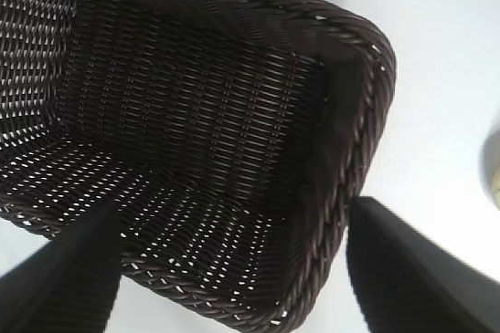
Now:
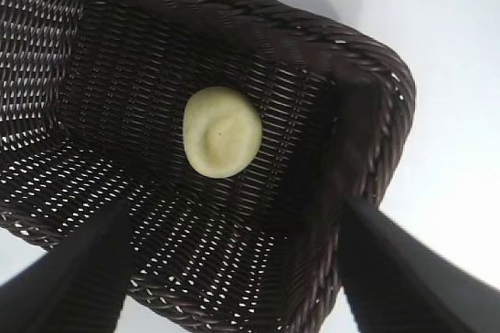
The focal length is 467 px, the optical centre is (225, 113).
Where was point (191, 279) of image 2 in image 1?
[191, 261]
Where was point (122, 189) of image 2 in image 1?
[122, 179]
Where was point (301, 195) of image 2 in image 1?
[296, 177]
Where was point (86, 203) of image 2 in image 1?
[86, 194]
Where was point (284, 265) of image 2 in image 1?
[282, 244]
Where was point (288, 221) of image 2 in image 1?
[285, 202]
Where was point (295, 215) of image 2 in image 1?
[292, 197]
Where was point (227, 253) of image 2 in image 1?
[226, 235]
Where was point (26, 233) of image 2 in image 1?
[29, 223]
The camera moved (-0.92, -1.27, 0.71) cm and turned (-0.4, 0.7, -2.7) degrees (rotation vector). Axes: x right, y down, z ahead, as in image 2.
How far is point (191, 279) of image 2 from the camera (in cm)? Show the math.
In image 1: (191, 261)
Lens distortion: small
With the camera's turn undone = (191, 261) rotated by (0.4, -0.7, 2.7) degrees = (178, 256)
Shift in y = 256 - 279 = -23 px
Pixels from centre = 256 - 113 = 143 px
Depth = (focal length × move down - pixels from centre × move ahead) / shift = (467 × (-1.27) - 143 × 0.71) / (-23) = (-593.09 - 101.53) / (-23) = -694.62 / (-23) = 30.2 cm
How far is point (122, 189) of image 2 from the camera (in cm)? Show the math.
In image 1: (122, 179)
Lens distortion: small
With the camera's turn undone = (122, 179) rotated by (0.4, -0.7, 2.7) degrees = (113, 171)
Shift in y = 171 - 189 = -18 px
Pixels from centre = 171 - 113 = 58 px
Depth = (focal length × move down - pixels from centre × move ahead) / shift = (467 × (-1.27) - 58 × 0.71) / (-18) = (-593.09 - 41.18) / (-18) = -634.27 / (-18) = 35.2 cm
